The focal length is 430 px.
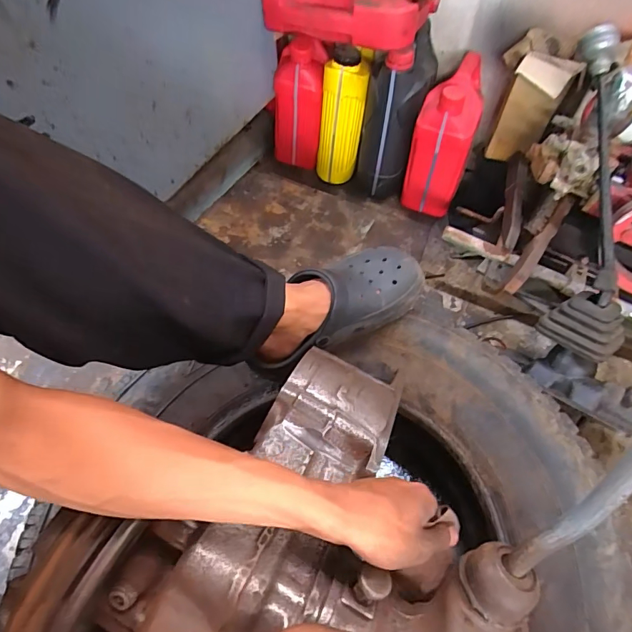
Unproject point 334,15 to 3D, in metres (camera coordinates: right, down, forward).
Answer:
(0.033, -0.545, 0.774)

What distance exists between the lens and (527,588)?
343mm

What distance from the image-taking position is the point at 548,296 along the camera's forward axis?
85.3 centimetres

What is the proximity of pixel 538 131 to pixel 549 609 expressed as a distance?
78.8cm

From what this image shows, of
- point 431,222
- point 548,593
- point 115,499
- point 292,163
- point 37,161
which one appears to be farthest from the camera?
point 292,163

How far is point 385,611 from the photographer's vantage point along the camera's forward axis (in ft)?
1.220

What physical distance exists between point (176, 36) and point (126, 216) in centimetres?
67.9

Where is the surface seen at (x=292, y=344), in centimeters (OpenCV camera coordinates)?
(-3.0, 3.7, 55.6)

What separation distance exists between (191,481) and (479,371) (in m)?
0.424

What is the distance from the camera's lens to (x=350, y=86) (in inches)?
33.21

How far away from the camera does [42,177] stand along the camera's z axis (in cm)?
27.1

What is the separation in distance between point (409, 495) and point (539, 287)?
26.42 inches

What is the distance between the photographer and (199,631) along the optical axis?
336mm

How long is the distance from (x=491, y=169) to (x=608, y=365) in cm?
46.5

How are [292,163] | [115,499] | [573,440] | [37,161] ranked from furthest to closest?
[292,163]
[573,440]
[115,499]
[37,161]

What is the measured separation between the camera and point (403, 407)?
1.993 ft

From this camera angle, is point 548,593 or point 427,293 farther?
point 427,293

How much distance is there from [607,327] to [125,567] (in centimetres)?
66.6

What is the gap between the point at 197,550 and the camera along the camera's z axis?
345 mm

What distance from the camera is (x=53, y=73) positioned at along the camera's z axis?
0.503 metres

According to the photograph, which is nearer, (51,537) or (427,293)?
(51,537)

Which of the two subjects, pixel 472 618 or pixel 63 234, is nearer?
pixel 63 234

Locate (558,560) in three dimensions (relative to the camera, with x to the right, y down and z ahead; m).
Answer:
(0.272, 0.275, 0.479)
